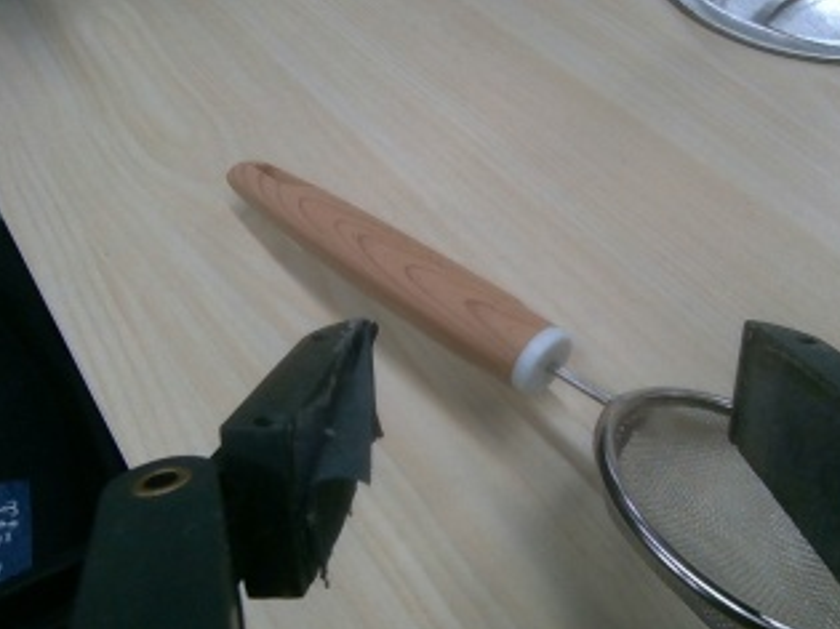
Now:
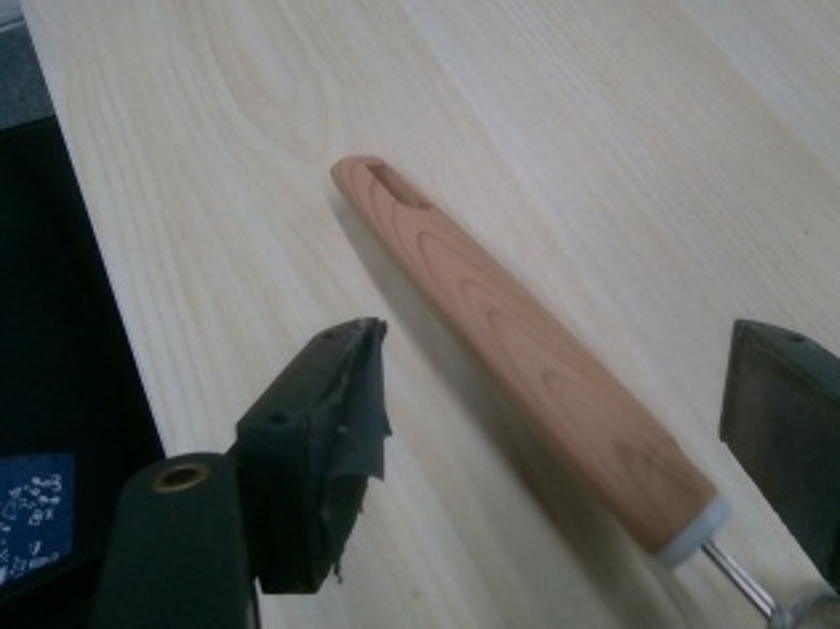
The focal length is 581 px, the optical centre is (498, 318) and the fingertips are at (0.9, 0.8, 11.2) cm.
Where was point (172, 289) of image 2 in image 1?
[100, 296]
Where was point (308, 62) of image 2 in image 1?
[202, 112]
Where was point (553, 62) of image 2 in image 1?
[405, 79]
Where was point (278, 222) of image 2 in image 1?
[189, 230]
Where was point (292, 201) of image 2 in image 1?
[199, 213]
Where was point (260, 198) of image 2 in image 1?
[172, 215]
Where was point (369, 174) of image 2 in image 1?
[257, 171]
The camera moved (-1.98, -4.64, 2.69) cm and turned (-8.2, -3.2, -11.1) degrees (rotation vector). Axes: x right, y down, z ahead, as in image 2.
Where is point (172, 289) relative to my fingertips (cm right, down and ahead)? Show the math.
In image 1: (100, 296)
Lens distortion: small
Corrected for the turn = (100, 296) rotated by (8.2, 3.2, 11.1) degrees = (156, 142)
Disparity in y = 142 - 289 = -147 px
Pixels from centre = 142 - 318 = -176 px
Depth = (focal length * move down - pixels from centre * move ahead) / disparity = (581 * (-4.64) - (-176) * 2.69) / (-147) = (-2695.84 - (-473.44)) / (-147) = -2222.4 / (-147) = 15.1 cm
Right of the camera = (x - centre x) * depth / focal length = (172 - 498) * 15.1 / 581 = -8.5 cm
Down from the camera = (y - centre y) * depth / focal length = (289 - 318) * 15.1 / 581 = -0.8 cm
From the fingertips = (right, down, depth) - fingertips = (-8.5, -0.8, 15.1) - (0.9, 0.8, 11.2) = (-9.4, -1.6, 3.9) cm
Would closing now pinch that exact spot? no
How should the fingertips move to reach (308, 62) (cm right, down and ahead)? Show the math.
In image 1: (202, 112)
Lens distortion: small
Corrected for the turn = (202, 112) rotated by (8.2, 3.2, 11.1) degrees = (277, -34)
Disparity in y = -34 - 62 = -96 px
Pixels from centre = -34 - 318 = -352 px
Depth = (focal length * move down - pixels from centre * move ahead) / disparity = (581 * (-4.64) - (-352) * 2.69) / (-96) = (-2695.84 - (-946.88)) / (-96) = -1748.96 / (-96) = 18.2 cm
Right of the camera = (x - centre x) * depth / focal length = (308 - 498) * 18.2 / 581 = -6.0 cm
Down from the camera = (y - centre y) * depth / focal length = (62 - 318) * 18.2 / 581 = -8.0 cm
From the fingertips = (right, down, depth) - fingertips = (-6.0, -8.0, 18.2) - (0.9, 0.8, 11.2) = (-6.9, -8.8, 7.0) cm
Would closing now pinch that exact spot? no
